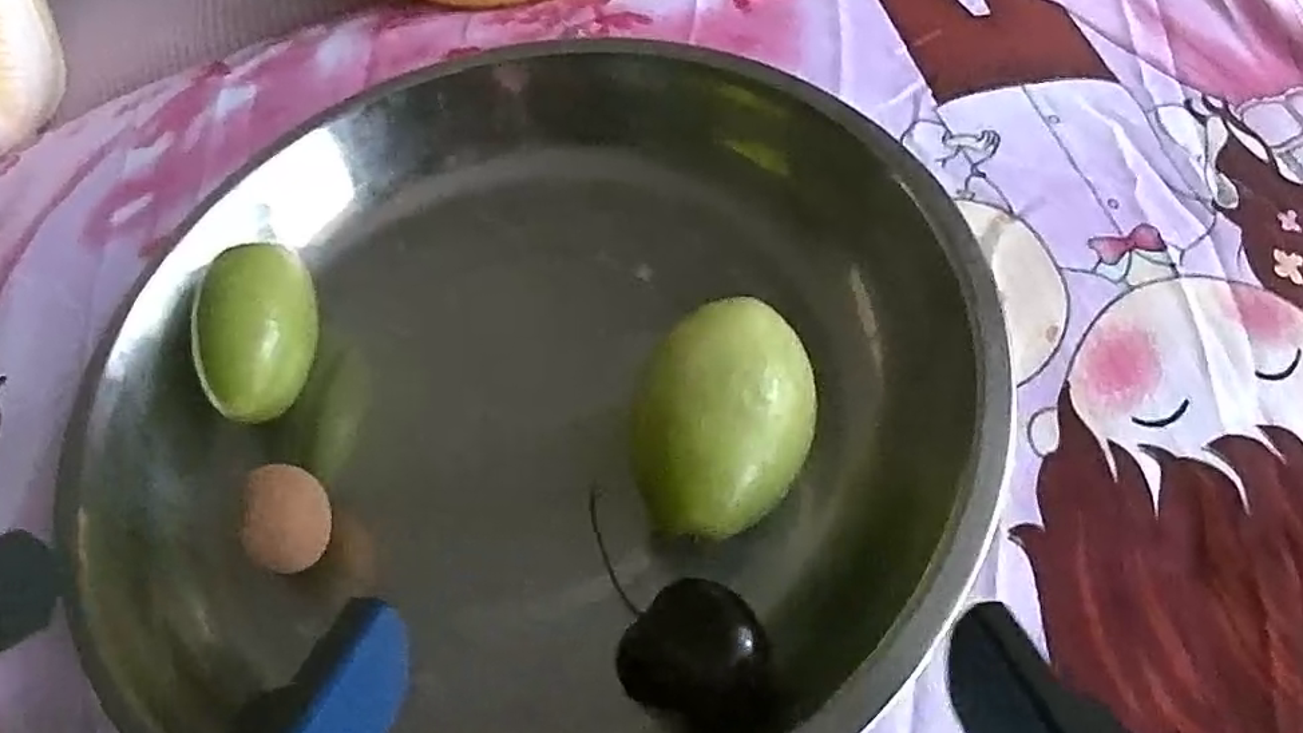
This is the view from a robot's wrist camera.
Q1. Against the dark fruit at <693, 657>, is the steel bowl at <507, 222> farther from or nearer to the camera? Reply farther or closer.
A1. Farther

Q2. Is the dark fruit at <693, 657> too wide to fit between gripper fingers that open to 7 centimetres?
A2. No

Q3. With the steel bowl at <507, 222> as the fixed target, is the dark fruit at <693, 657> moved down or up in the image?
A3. Up

